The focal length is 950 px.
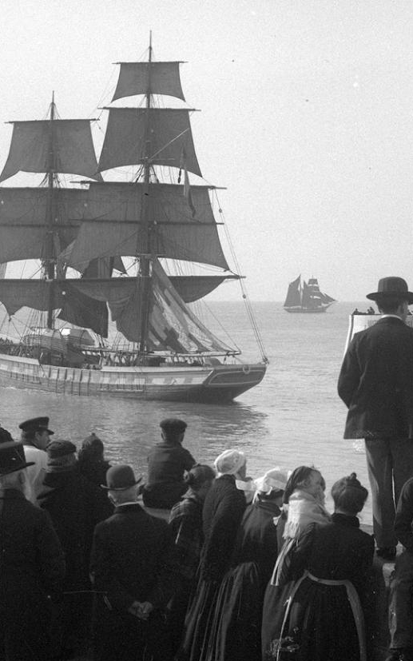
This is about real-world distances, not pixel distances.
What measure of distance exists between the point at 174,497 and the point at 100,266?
180ft

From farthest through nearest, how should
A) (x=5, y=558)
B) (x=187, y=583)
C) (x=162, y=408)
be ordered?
(x=162, y=408) > (x=187, y=583) > (x=5, y=558)

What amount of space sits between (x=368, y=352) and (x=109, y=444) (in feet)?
110

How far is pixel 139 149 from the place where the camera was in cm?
6193

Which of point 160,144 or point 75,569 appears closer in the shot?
point 75,569

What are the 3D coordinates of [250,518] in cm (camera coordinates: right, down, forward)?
(22, 94, 473)

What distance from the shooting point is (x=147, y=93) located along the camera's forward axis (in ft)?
205

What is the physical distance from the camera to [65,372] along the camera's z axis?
60476 mm

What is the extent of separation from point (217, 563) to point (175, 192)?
56.7 meters

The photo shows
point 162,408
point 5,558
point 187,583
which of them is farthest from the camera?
point 162,408

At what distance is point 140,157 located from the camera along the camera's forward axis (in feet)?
201

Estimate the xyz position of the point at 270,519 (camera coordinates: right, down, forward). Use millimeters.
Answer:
(318, 939, 4691)

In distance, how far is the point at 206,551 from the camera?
189 inches

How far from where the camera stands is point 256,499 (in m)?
4.75

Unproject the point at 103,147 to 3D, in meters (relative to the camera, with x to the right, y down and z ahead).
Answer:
(-6.75, -11.97, 62.37)

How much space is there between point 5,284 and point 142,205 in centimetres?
1110

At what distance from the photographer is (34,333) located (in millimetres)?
63970

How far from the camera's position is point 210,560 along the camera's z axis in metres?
4.79

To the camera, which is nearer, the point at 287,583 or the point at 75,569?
the point at 287,583

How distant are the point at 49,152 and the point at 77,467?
6082 centimetres

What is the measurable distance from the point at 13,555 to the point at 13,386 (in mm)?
60770

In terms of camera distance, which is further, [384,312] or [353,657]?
[384,312]

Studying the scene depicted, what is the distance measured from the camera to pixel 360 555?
14.3 feet
